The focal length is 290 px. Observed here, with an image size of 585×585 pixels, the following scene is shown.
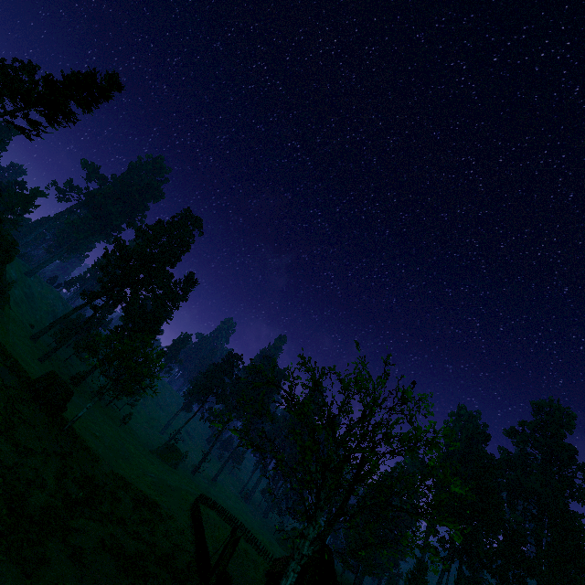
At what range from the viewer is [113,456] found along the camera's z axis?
123 ft

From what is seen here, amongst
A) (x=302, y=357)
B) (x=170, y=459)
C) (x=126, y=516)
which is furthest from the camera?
(x=170, y=459)

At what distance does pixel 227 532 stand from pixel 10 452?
35886 millimetres

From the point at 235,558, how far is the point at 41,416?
3341cm

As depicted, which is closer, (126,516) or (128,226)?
(126,516)

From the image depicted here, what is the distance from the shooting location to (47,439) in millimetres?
21844

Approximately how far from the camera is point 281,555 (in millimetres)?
58812

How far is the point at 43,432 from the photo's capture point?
21828mm

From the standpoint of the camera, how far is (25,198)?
73562 millimetres

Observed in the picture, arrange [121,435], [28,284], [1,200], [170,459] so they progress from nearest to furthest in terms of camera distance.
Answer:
1. [121,435]
2. [170,459]
3. [1,200]
4. [28,284]

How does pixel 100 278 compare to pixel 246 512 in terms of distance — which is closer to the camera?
pixel 100 278

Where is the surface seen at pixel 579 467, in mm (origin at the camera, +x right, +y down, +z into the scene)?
(66770, 40656, 67938)

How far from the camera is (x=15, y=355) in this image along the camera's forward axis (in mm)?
30453

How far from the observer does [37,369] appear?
35.1 m

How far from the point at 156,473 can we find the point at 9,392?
3071cm

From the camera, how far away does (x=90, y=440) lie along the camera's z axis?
34469 millimetres

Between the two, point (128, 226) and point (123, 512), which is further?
point (128, 226)

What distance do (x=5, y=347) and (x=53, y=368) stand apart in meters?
31.5

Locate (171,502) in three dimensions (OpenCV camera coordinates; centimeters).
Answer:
(-1423, 2465, 3438)

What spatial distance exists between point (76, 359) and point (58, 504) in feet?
243

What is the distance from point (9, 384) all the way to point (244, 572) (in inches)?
1472

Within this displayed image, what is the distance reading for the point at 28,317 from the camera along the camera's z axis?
7050cm

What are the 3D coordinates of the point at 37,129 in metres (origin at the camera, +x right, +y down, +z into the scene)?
(-25.20, -16.15, 28.95)
